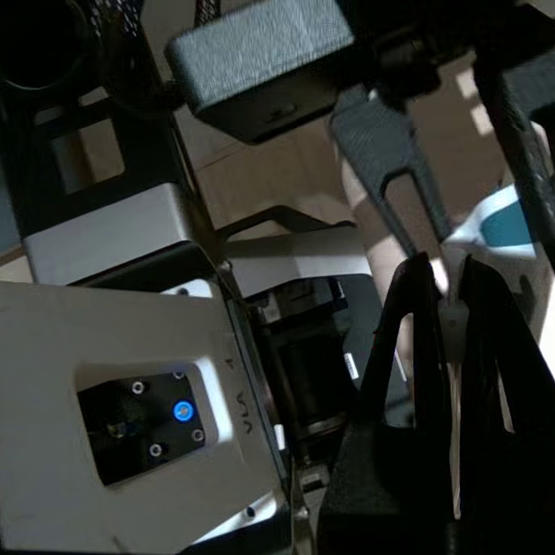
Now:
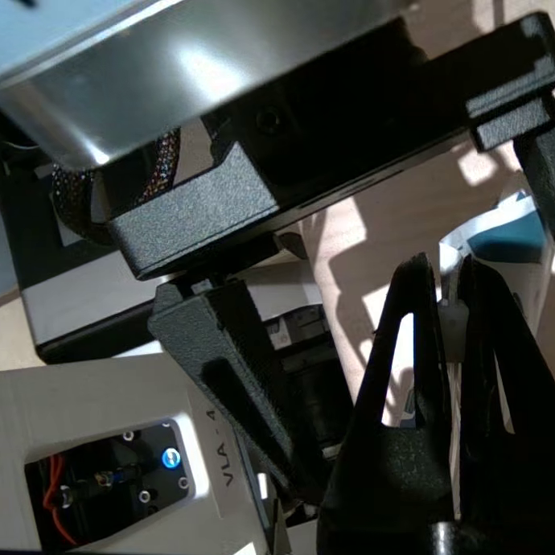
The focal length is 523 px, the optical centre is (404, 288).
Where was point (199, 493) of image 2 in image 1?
[221, 438]
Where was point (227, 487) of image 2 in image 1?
[247, 434]
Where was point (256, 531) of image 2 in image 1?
[275, 480]
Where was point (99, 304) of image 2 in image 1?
[109, 252]
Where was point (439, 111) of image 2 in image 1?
moved
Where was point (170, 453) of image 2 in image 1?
[182, 406]
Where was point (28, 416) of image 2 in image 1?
[75, 333]
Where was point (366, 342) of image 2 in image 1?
hidden
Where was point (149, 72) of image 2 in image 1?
out of view
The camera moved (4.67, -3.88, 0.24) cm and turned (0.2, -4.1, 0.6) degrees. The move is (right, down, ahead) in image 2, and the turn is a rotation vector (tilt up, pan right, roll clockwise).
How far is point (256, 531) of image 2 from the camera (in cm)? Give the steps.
Same point in image 1: (275, 480)
Lens distortion: small
With the camera's turn undone = (275, 480) rotated by (-0.2, 4.1, -0.6) degrees = (316, 480)
Disparity in x = 316 - 256 = 60 px
Pixels from centre = 316 - 404 = -88 px
Depth = (focal length * move right - pixels from centre * move ahead) / disparity = (523 * 4.67 - (-88) * 0.24) / 60 = (2442.41 - (-21.12)) / 60 = 2463.53 / 60 = 41.1 cm
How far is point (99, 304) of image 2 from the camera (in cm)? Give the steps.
Same point in image 1: (109, 252)
Lens distortion: small
With the camera's turn undone = (109, 252) rotated by (-0.2, 4.1, -0.6) degrees = (156, 258)
Disparity in x = 156 - 99 = 57 px
Pixels from centre = 156 - 404 = -248 px
Depth = (focal length * move right - pixels from centre * move ahead) / disparity = (523 * 4.67 - (-248) * 0.24) / 57 = (2442.41 - (-59.52)) / 57 = 2501.93 / 57 = 43.9 cm
